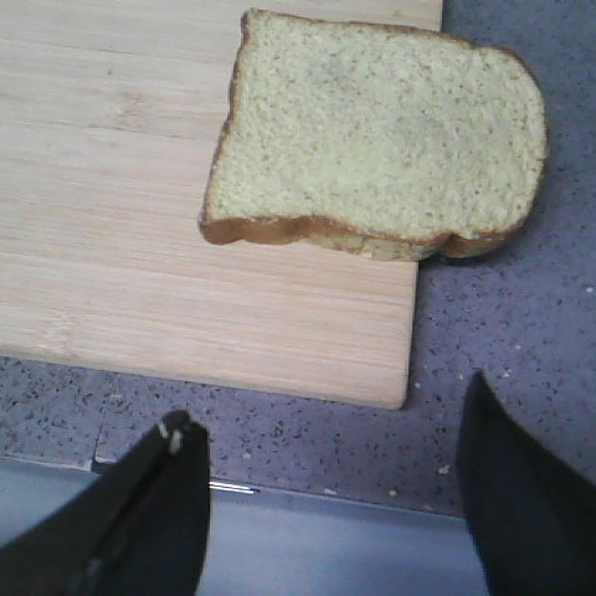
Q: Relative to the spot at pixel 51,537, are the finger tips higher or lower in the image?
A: higher
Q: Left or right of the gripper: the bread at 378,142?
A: right
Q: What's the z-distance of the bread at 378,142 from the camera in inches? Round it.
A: 10 inches
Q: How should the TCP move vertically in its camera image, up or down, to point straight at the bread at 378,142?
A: up
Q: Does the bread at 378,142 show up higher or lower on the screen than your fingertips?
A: higher
